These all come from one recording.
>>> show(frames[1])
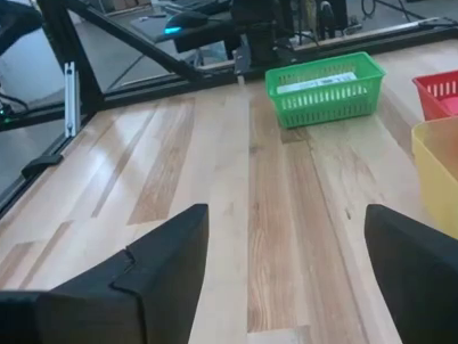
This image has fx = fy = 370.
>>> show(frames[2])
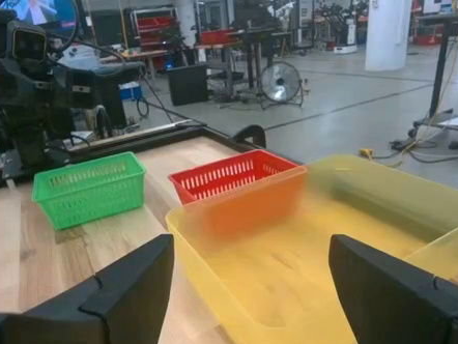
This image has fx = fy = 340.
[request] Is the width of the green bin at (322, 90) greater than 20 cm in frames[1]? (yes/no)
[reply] no
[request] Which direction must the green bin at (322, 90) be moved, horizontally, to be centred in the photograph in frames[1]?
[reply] left
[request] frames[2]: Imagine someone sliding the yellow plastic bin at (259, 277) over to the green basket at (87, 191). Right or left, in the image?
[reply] left
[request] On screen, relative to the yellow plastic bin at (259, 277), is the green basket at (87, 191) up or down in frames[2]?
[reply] up
